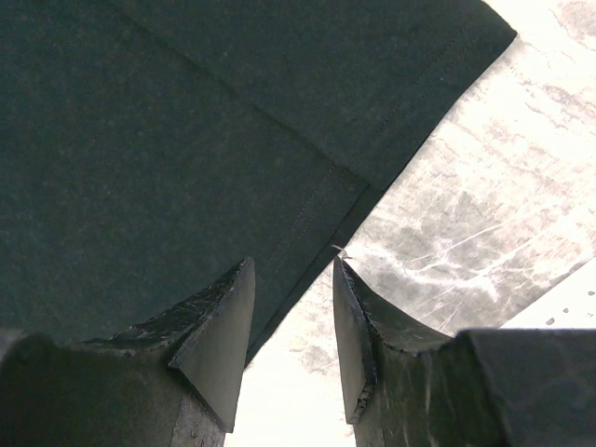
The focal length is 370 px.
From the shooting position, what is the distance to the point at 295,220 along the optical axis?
203mm

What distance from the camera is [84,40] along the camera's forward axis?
17.8cm

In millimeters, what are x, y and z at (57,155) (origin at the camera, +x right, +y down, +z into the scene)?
(-133, -35, 194)

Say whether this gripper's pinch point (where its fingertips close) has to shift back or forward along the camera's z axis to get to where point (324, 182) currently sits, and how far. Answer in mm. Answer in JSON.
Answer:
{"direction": "forward", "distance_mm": 48}

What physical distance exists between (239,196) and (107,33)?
101 mm

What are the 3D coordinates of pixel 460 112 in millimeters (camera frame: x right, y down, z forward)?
(80, -57, 189)

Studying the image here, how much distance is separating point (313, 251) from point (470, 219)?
90 millimetres

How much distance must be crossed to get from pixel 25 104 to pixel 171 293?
0.126 meters

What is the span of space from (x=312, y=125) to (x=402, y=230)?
0.077 m

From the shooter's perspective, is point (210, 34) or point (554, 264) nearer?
point (210, 34)

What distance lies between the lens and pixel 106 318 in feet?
0.729

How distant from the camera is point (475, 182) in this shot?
199 millimetres

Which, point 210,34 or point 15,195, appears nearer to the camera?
point 210,34

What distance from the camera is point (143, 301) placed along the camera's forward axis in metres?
0.219

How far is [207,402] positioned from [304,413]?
0.608ft

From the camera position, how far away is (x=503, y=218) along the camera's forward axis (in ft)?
0.672

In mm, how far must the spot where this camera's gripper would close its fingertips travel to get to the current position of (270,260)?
63

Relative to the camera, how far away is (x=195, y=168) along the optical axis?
0.641 feet

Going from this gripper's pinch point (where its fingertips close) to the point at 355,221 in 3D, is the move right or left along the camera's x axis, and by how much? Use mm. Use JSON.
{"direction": "right", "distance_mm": 33}

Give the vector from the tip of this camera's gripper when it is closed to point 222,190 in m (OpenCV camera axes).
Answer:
(-0.040, -0.035, 0.050)

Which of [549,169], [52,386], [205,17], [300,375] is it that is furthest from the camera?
[300,375]

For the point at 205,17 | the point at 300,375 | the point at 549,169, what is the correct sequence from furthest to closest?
the point at 300,375
the point at 549,169
the point at 205,17

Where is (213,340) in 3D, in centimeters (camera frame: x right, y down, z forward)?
(-2.2, 2.8, 8.7)

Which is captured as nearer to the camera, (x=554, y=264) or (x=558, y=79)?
(x=558, y=79)

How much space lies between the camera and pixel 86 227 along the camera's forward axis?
0.206 meters

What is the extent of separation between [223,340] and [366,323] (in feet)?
0.127

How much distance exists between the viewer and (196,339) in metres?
0.074
